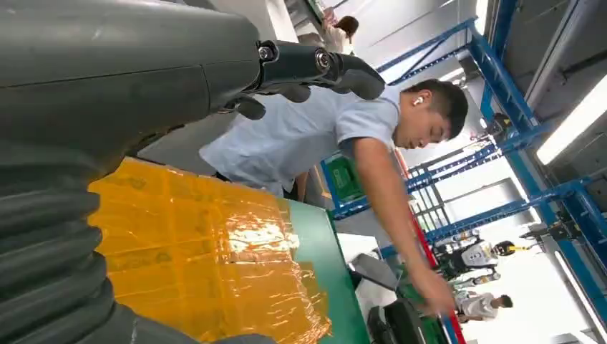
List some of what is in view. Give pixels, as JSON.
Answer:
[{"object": "green desk", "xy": [325, 266]}, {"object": "person", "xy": [322, 132]}]

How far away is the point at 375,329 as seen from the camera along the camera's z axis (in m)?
0.889

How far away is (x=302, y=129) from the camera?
2.829 ft
